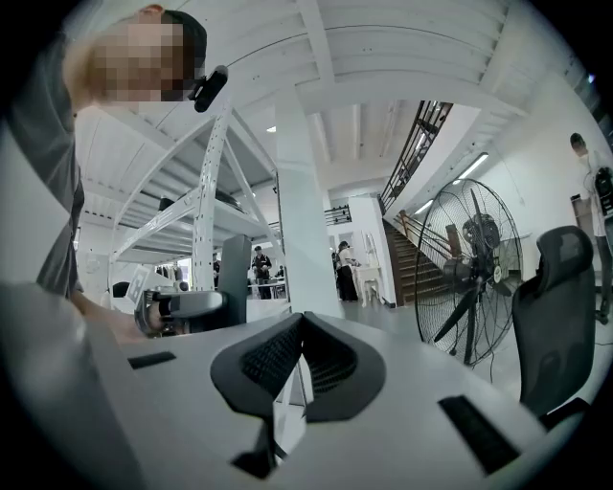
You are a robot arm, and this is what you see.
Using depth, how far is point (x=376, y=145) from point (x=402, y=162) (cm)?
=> Approximately 312.3 cm.
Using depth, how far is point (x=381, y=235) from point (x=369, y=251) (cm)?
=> Approximately 66.1 cm.
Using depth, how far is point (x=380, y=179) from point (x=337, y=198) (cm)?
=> Approximately 241.5 cm.
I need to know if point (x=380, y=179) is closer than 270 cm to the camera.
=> No
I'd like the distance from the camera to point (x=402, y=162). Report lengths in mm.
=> About 3549 mm.
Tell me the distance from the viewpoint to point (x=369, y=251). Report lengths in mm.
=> Roughly 3036 mm.
